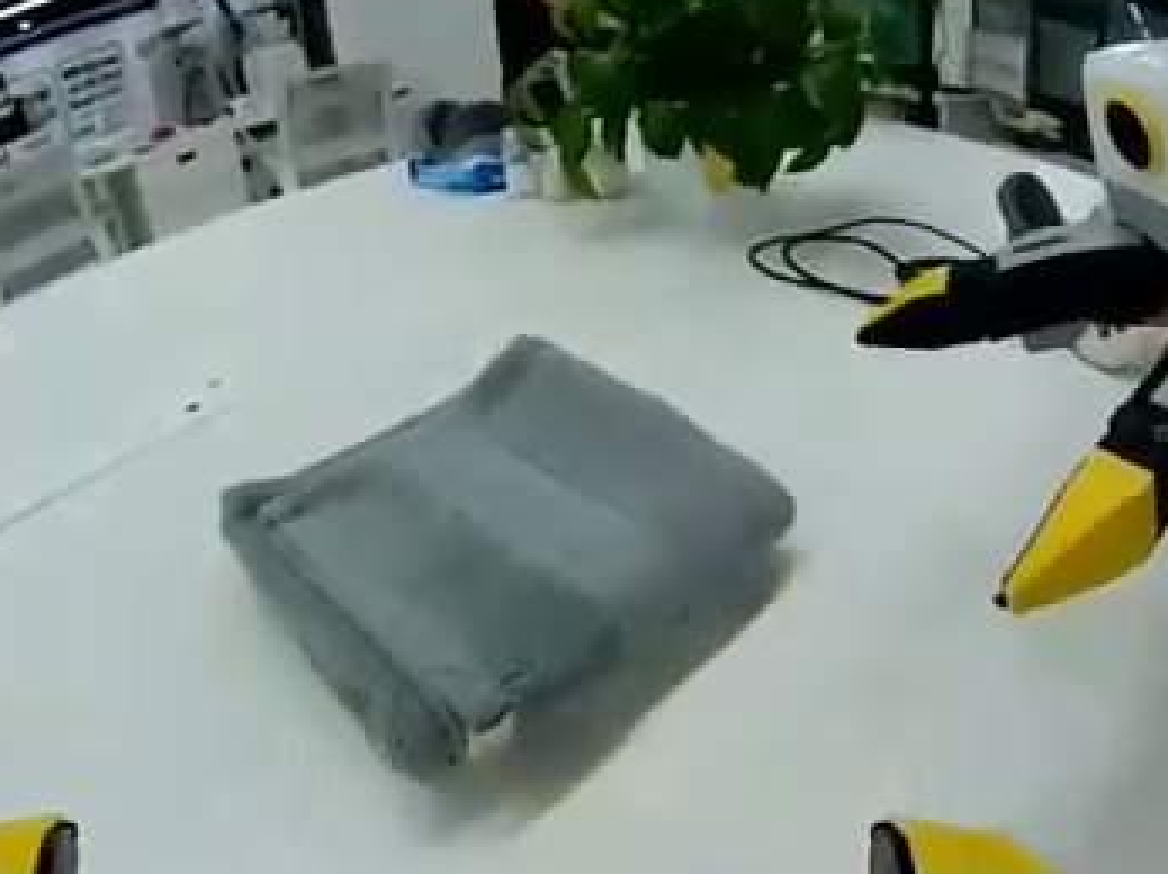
Query: Please say whether the grey towel at (521,544) is too wide for gripper fingers that open to 8 cm.
A) No
B) Yes
Result: B
Query: Seen from the camera, does the plant have to move closer or farther to get over to the grey towel at (521,544)?
A) farther
B) closer
Result: B
Query: Is the plant to the right of the grey towel at (521,544) or to the left of it, in the image?
A) right
B) left
Result: A
Query: Picture-wise, does getting the grey towel at (521,544) to the plant require moving it down or up?
A) up
B) down
Result: A
